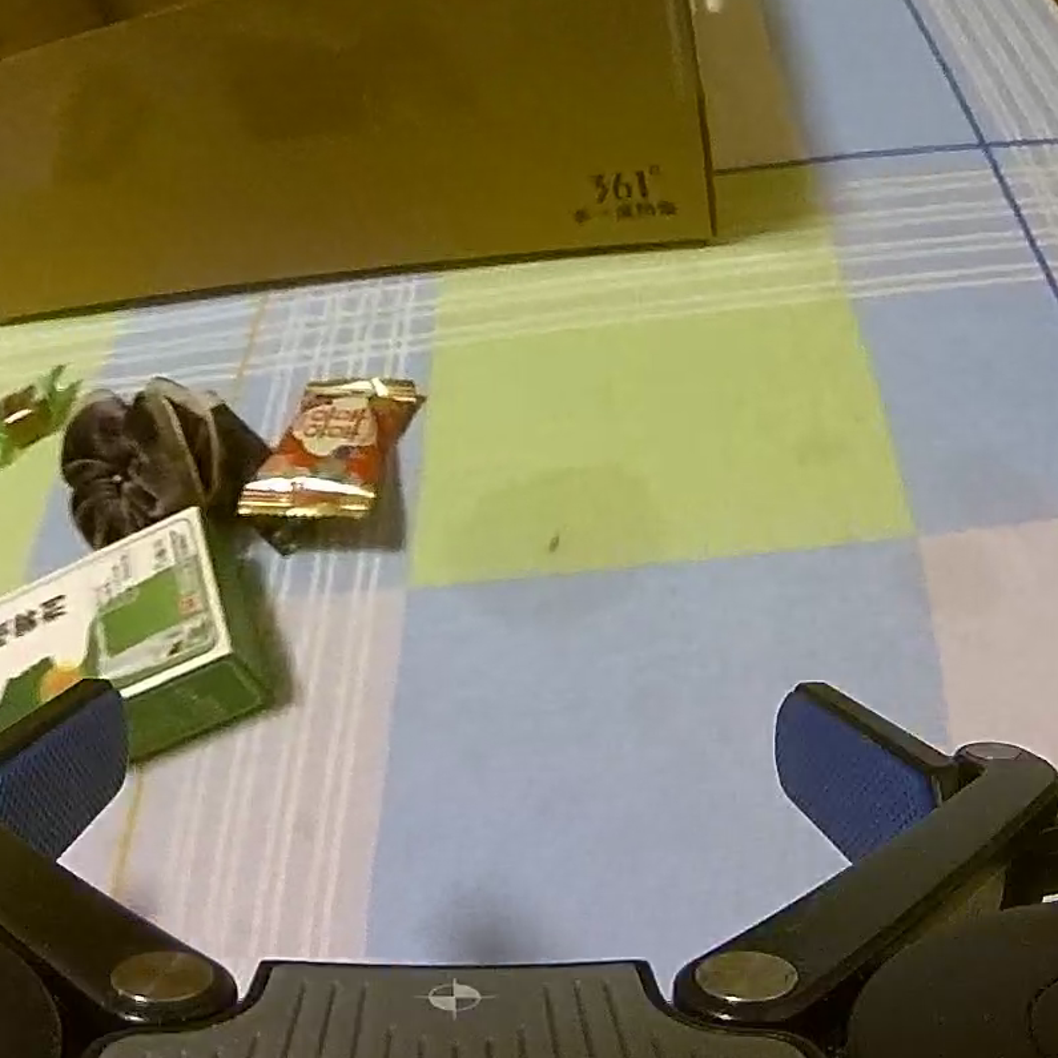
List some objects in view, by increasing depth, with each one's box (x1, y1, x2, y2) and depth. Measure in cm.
- red snack packet: [237, 378, 423, 520]; 30.5 cm
- dark brown scrunchie: [61, 379, 269, 548]; 31.5 cm

